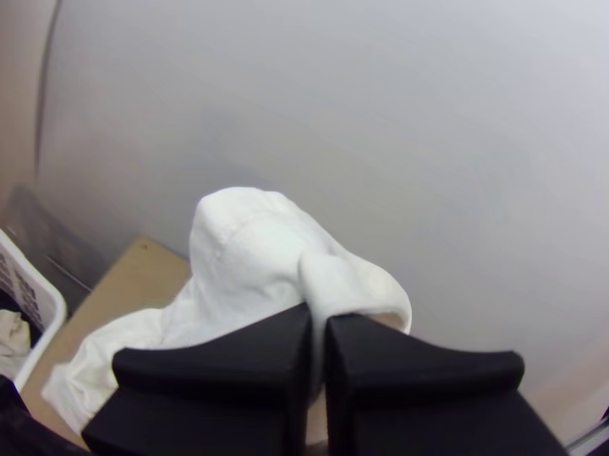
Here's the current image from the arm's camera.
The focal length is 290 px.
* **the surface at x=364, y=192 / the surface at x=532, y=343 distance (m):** 0.730
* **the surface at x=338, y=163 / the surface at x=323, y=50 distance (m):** 0.174
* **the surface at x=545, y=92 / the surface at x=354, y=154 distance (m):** 0.349
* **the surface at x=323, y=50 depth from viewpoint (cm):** 34.7
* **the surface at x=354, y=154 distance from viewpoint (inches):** 16.8
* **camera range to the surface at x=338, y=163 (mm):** 439
